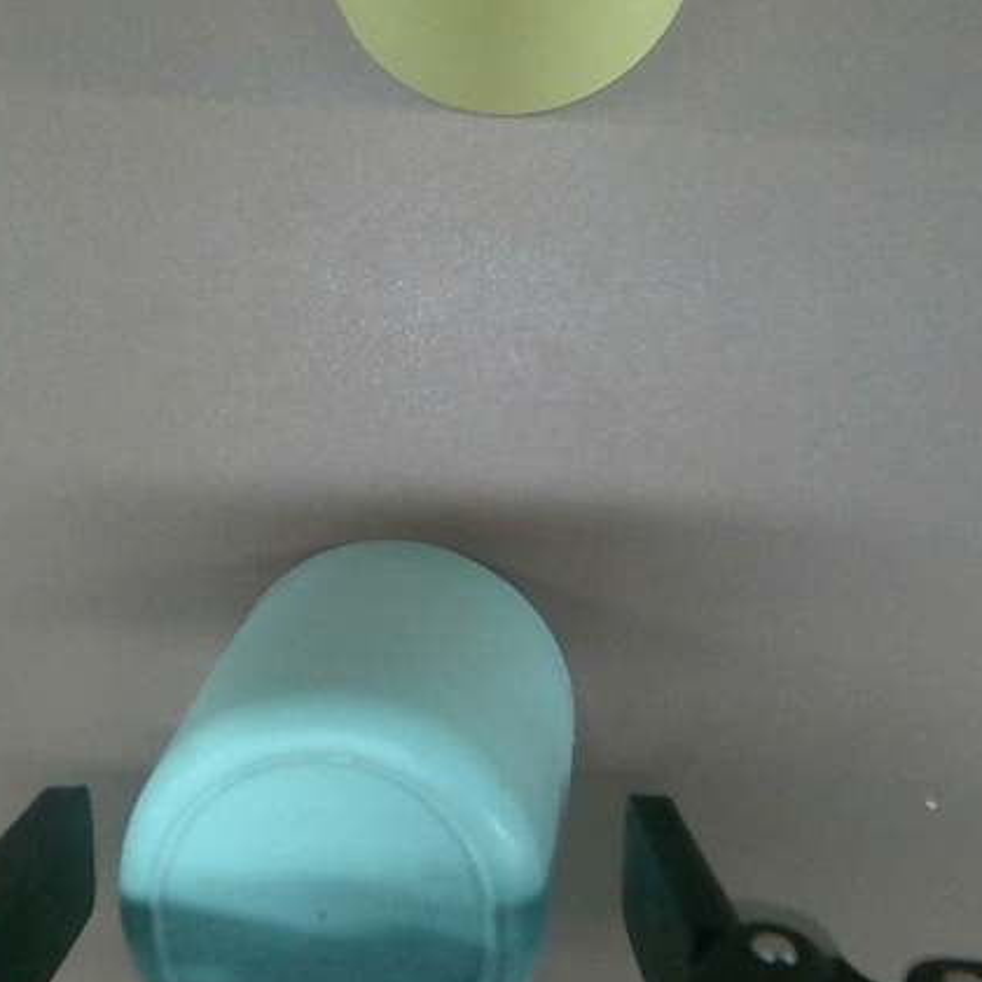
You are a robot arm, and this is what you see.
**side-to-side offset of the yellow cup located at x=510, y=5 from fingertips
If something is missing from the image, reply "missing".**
Right: 2.5cm.

